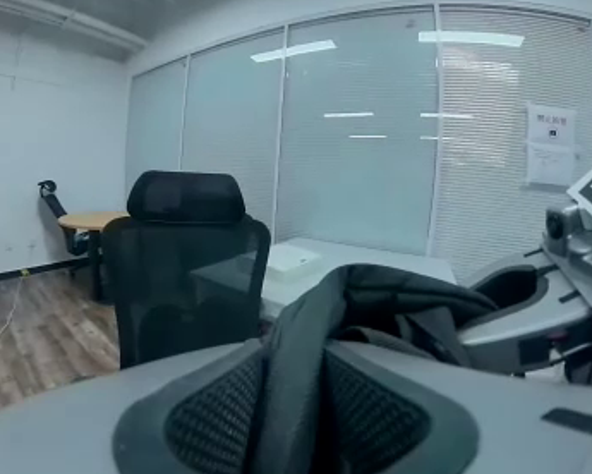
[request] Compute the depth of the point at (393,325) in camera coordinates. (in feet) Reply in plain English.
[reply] The image puts the point at (393,325) at a depth of 0.4 ft.
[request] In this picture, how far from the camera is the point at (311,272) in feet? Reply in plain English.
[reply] From the viewpoint of this photo, the point at (311,272) is 3.6 ft away.
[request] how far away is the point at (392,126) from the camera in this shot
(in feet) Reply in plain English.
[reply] Measured from the camera, the point at (392,126) is 4.8 ft away.
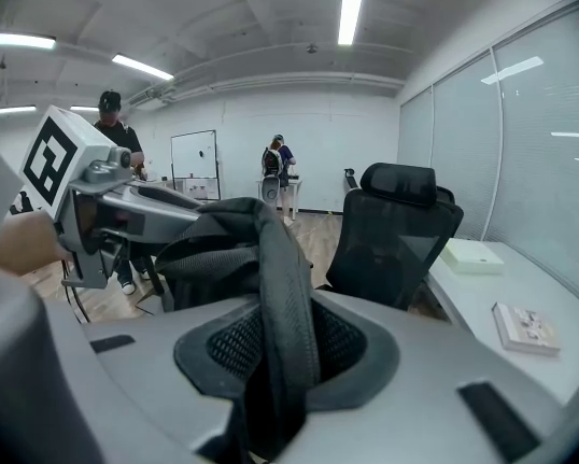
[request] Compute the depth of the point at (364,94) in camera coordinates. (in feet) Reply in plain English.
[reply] The image puts the point at (364,94) at a depth of 7.9 ft.
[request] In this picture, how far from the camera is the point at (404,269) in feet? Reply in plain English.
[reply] From the viewpoint of this photo, the point at (404,269) is 2.0 ft away.
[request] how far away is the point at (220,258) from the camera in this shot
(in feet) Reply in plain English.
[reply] Measured from the camera, the point at (220,258) is 0.4 ft away.
